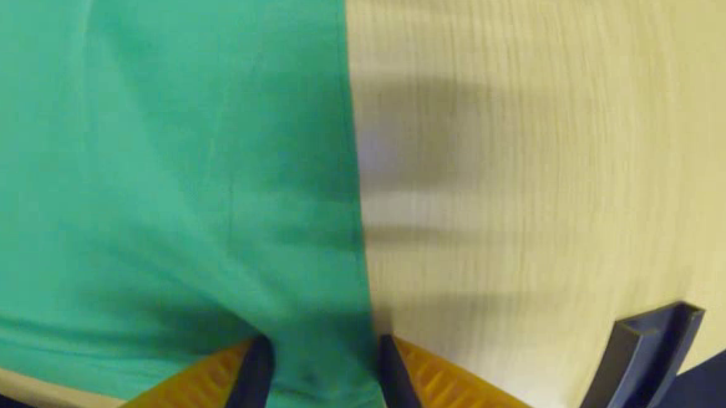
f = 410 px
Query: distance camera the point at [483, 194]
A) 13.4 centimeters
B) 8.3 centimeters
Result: A
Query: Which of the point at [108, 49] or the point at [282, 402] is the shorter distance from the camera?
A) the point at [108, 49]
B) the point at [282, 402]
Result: A
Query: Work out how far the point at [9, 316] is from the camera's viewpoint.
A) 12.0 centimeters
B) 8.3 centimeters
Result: A
